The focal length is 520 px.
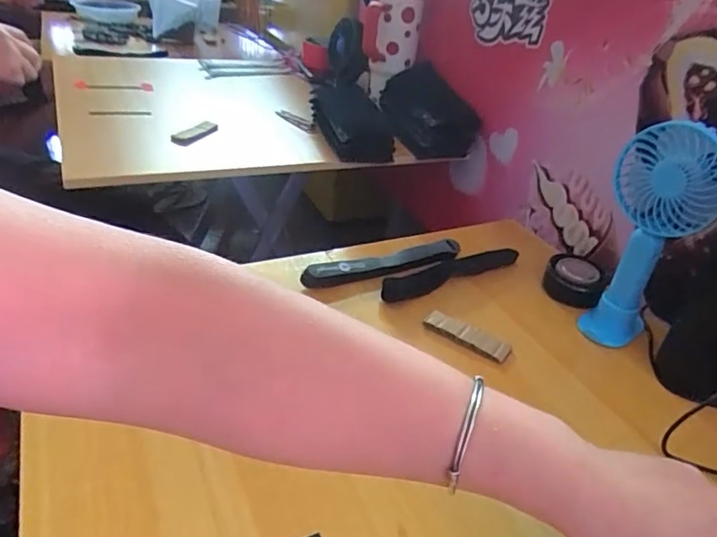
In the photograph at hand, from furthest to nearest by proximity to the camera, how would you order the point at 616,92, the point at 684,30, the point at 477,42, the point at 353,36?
1. the point at 353,36
2. the point at 477,42
3. the point at 616,92
4. the point at 684,30

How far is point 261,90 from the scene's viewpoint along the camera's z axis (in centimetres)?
117.2

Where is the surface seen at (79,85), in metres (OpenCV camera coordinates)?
(-0.585, -0.387, 1.134)

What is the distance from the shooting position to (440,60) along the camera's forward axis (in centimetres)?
102.1

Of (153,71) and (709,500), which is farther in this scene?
(153,71)

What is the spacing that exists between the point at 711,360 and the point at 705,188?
0.544 ft

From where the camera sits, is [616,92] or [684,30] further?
[616,92]

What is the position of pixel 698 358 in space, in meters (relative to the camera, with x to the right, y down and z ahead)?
(0.335, 0.088, 0.486)

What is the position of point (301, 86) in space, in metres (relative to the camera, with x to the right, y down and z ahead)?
(-0.132, -0.428, 1.226)

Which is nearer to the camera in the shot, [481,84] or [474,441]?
[474,441]

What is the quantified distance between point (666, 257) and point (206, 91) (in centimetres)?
100.9

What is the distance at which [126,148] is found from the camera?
1010 mm

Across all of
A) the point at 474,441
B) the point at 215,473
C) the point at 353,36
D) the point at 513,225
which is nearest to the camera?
the point at 474,441

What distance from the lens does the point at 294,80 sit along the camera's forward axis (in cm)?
127.7

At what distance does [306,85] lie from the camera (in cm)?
123.0

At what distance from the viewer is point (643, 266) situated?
0.52 metres

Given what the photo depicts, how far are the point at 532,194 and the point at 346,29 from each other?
2.126 feet

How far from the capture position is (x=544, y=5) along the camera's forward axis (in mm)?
808

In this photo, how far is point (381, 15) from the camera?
1.06m

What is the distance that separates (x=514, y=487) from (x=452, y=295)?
0.36 metres

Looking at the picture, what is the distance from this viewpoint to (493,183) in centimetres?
92.5

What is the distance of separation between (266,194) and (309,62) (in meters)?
0.64
